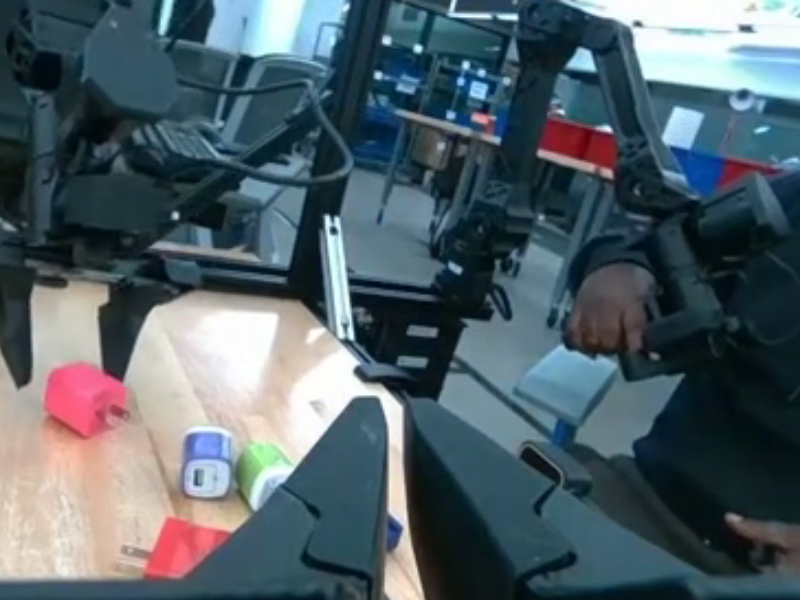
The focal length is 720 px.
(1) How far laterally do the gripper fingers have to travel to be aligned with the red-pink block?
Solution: Relative to the jaws, the side-to-side position of the red-pink block is 6.4 inches to the left.
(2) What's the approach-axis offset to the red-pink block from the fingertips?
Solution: In the pointing direction, the distance still to close between the jaws and the red-pink block is 12.0 inches.
